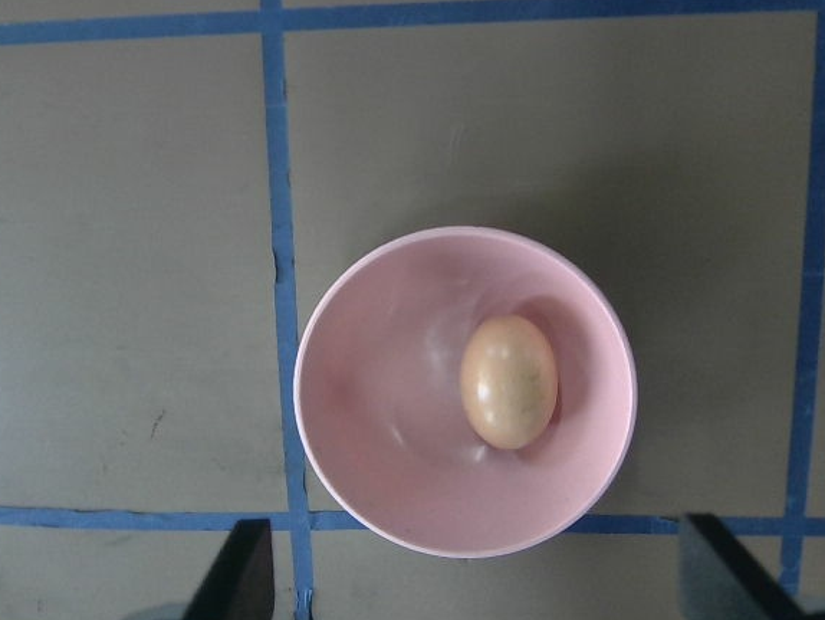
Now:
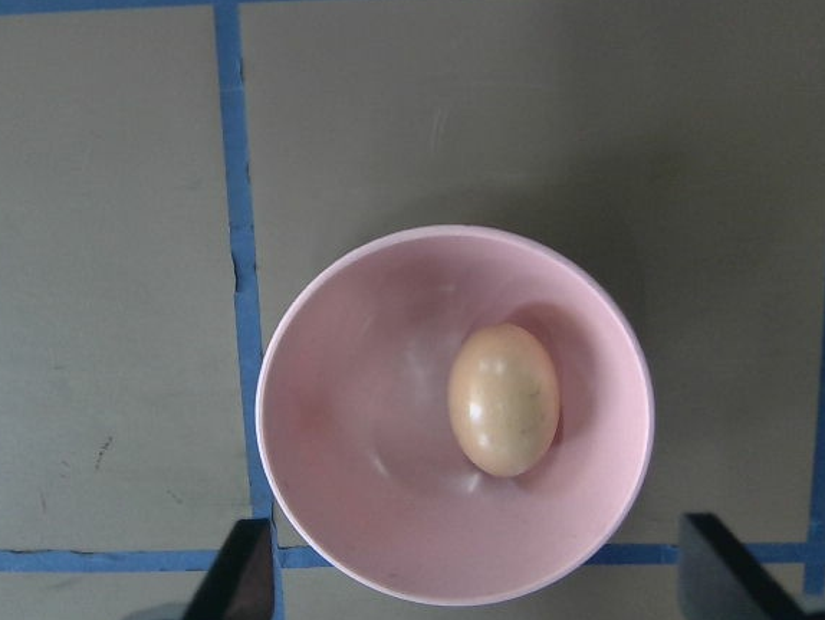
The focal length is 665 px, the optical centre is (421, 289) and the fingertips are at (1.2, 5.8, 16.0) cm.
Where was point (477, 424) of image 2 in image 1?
[484, 402]
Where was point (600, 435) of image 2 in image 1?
[592, 414]
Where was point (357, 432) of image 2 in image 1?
[380, 407]
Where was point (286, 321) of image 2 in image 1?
[320, 309]
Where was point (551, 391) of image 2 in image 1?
[549, 375]
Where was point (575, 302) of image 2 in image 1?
[571, 296]
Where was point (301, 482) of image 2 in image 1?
[331, 451]
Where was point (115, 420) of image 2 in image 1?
[169, 396]
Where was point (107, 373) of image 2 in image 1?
[162, 354]
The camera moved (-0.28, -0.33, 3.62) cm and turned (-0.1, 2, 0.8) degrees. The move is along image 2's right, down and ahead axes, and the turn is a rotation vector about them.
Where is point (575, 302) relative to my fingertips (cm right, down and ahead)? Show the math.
In image 1: (571, 296)
Lens distortion: small
Corrected for the turn = (571, 296) rotated by (0.1, -2, -0.8) degrees = (547, 293)
Shift in x = 547 - 575 = -28 px
Pixels from centre = 547 - 421 = 126 px
Depth = (focal length * move right - pixels from centre * move ahead) / shift = (665 * (-0.28) - 126 * 3.62) / (-28) = (-186.2 - 456.12) / (-28) = -642.32 / (-28) = 22.9 cm
Right of the camera = (x - centre x) * depth / focal length = (575 - 421) * 22.9 / 665 = 5.3 cm
Down from the camera = (y - centre y) * depth / focal length = (302 - 289) * 22.9 / 665 = 0.4 cm
From the fingertips = (right, down, depth) - fingertips = (5.3, 0.4, 22.9) - (1.2, 5.8, 16.0) = (4.1, -5.4, 6.9) cm
Between the fingers? no
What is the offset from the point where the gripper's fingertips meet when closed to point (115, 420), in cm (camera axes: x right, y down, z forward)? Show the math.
In image 1: (169, 396)
Lens distortion: small
Corrected for the turn = (169, 396) rotated by (0.1, -2, -0.8) degrees = (144, 400)
Shift in x = 144 - 115 = 29 px
Pixels from centre = 144 - 421 = -277 px
Depth = (focal length * move right - pixels from centre * move ahead) / shift = (665 * (-0.28) - (-277) * 3.62) / 29 = (-186.2 - (-1002.74)) / 29 = 816.54 / 29 = 28.2 cm
Right of the camera = (x - centre x) * depth / focal length = (115 - 421) * 28.2 / 665 = -13.0 cm
Down from the camera = (y - centre y) * depth / focal length = (420 - 289) * 28.2 / 665 = 5.6 cm
From the fingertips = (right, down, depth) - fingertips = (-13.0, 5.6, 28.2) - (1.2, 5.8, 16.0) = (-14.2, -0.2, 12.2) cm
Between the fingers? no
